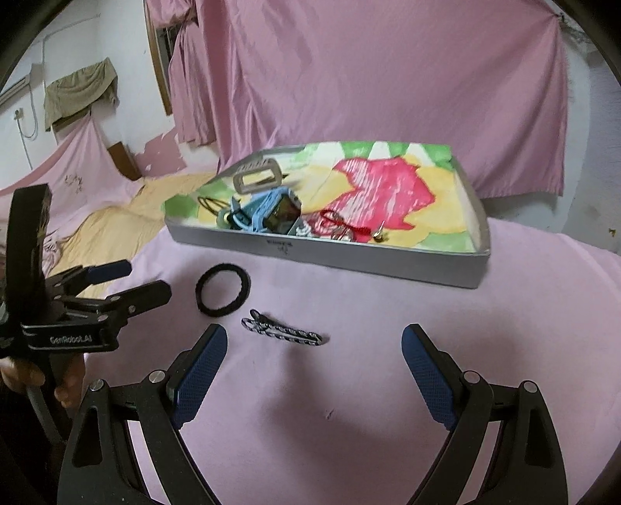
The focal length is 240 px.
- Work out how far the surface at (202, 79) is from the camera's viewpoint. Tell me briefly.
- Roughly 100.2 cm from the viewpoint.
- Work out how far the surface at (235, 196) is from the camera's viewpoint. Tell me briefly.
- Roughly 33.8 cm from the viewpoint.
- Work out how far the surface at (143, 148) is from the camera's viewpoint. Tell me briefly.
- Roughly 164.6 cm from the viewpoint.
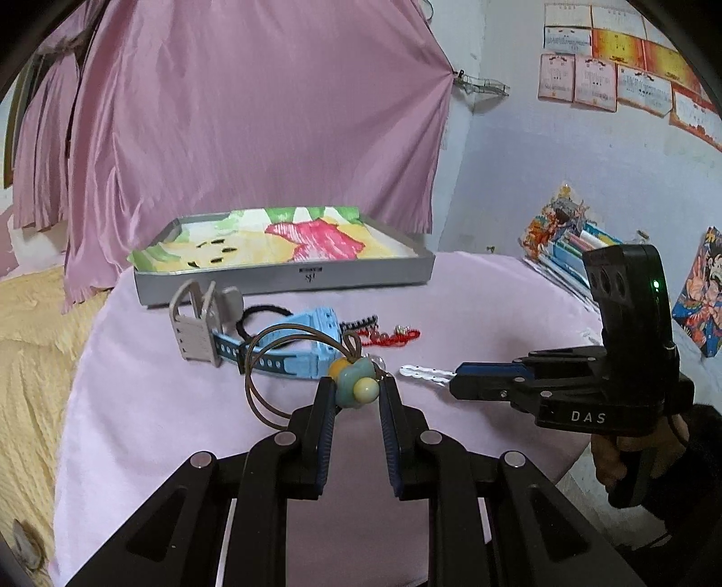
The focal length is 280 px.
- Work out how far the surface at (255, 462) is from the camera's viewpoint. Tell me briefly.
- Roughly 6.6 cm from the viewpoint.
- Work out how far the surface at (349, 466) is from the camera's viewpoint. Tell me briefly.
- Roughly 14.9 cm from the viewpoint.
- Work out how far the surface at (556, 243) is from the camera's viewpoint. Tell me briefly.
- Roughly 55.6 cm from the viewpoint.
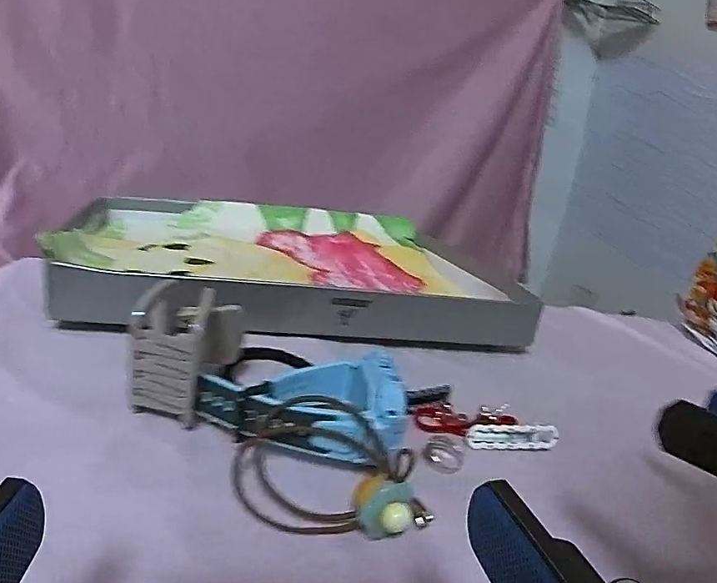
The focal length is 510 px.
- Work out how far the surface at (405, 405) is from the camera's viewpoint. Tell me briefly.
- Roughly 21.3 cm from the viewpoint.
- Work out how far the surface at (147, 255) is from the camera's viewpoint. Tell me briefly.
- Roughly 41.0 cm from the viewpoint.
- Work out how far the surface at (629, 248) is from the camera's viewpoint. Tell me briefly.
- Roughly 131.5 cm from the viewpoint.
